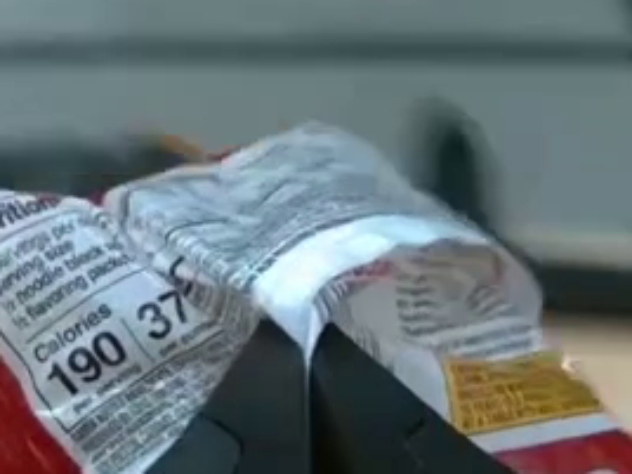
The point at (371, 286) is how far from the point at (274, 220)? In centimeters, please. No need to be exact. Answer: 2 cm
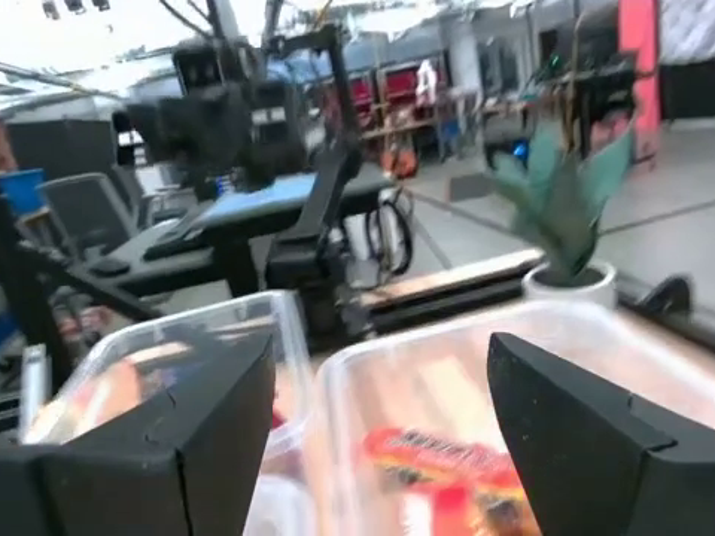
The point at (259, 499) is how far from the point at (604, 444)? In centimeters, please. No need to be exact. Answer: 21 cm
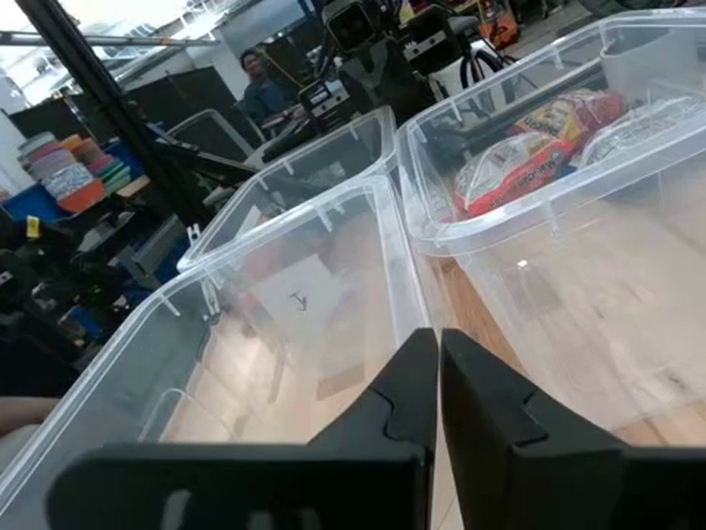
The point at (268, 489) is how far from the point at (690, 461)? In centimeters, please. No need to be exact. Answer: 3 cm
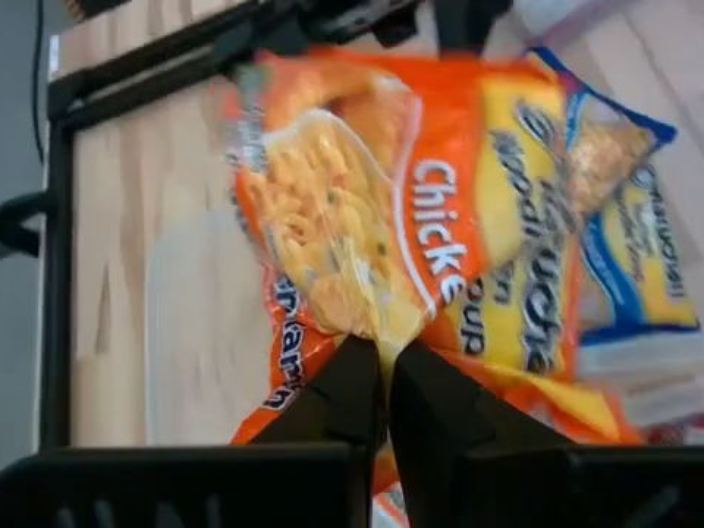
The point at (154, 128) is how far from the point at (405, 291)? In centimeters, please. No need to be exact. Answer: 53 cm
